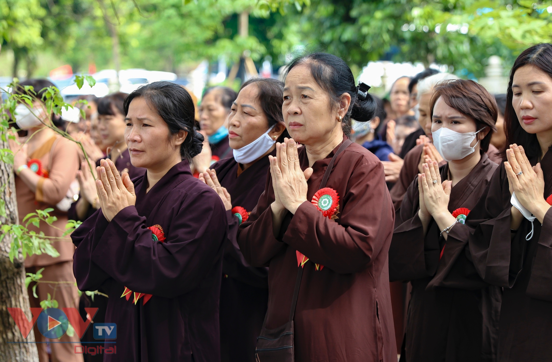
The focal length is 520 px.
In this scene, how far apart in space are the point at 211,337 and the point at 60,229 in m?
2.26

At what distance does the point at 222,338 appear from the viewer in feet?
10.4

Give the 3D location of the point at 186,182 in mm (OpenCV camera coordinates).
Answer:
(-466, 6, 2697)

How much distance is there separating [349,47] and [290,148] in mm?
8501

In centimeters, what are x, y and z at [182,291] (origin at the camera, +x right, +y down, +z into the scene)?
(-45, 54, 251)

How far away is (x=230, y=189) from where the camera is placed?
11.3 feet

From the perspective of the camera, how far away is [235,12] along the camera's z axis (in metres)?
13.8

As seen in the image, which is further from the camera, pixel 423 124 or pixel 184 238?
pixel 423 124

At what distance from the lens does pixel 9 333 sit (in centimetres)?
312

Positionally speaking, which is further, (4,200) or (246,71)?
(246,71)

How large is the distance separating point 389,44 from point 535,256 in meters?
8.18

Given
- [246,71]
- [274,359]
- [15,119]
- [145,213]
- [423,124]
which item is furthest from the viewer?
[246,71]

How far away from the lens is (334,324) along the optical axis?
222 centimetres

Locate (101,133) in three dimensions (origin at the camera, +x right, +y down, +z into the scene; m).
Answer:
(-1.62, -0.44, 4.79)

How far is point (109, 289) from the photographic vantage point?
2670 millimetres

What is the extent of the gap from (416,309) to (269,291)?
114 centimetres

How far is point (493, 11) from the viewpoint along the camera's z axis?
509cm

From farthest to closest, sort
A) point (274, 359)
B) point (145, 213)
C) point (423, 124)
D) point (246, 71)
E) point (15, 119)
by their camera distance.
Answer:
point (246, 71), point (423, 124), point (15, 119), point (145, 213), point (274, 359)

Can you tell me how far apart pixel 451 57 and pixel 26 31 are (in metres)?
9.04

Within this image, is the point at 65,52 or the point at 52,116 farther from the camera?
the point at 65,52

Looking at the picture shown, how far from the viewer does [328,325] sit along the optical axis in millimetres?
2229

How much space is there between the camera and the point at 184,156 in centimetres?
289

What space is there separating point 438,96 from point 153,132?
176cm
